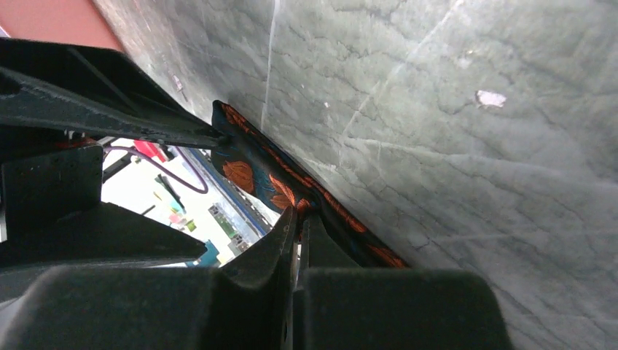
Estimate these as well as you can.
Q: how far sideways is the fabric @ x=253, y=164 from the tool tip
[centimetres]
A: Just about 2.3 centimetres left.
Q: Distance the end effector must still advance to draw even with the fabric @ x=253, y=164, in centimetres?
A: 1.9 centimetres ahead.
